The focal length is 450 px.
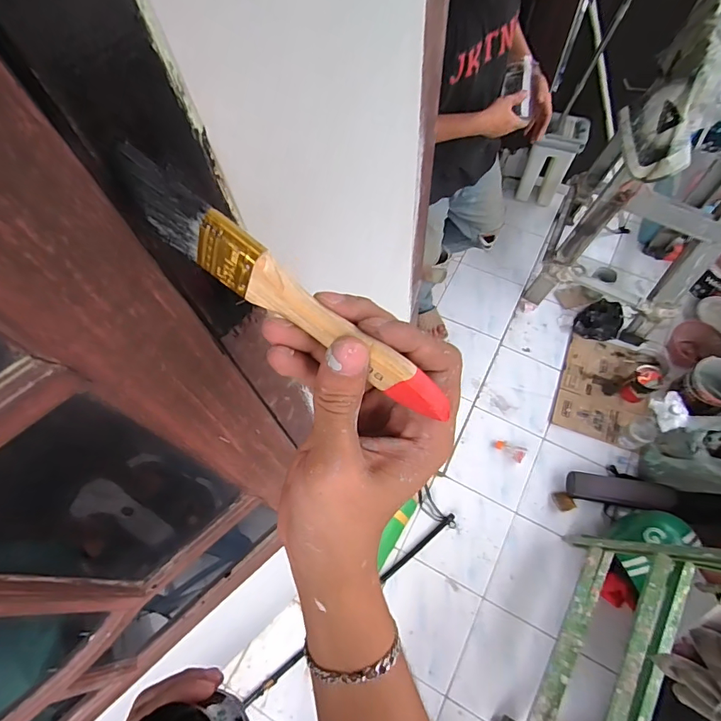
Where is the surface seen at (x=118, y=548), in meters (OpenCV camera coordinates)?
(-0.649, 0.504, 1.196)

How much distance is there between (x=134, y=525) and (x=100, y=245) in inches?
49.52

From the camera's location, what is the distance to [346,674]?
0.209 meters

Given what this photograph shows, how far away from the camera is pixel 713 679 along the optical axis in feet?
2.214

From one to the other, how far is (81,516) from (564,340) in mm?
1812

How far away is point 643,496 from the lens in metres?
1.419

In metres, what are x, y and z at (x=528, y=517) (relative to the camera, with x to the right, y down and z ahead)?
(0.575, 0.536, 1.522)

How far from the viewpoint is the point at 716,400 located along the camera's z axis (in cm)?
145.6

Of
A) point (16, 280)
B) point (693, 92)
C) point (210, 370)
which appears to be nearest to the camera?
point (16, 280)

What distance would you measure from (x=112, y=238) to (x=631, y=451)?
182.0 cm

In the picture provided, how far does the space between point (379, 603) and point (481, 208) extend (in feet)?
4.315

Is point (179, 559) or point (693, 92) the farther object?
point (693, 92)

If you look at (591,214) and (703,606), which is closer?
(703,606)

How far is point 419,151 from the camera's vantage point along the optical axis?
0.474 m

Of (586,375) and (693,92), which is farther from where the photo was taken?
(586,375)

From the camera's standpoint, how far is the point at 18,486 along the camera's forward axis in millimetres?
1398

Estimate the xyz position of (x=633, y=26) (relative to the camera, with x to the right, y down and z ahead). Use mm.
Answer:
(894, -1094, 1461)

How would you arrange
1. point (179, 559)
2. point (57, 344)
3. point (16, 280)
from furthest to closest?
1. point (179, 559)
2. point (57, 344)
3. point (16, 280)

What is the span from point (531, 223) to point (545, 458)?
43.46 inches

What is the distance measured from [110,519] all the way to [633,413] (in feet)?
5.918

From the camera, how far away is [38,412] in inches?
8.63

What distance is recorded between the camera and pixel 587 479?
5.021 feet

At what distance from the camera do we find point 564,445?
1.630 meters
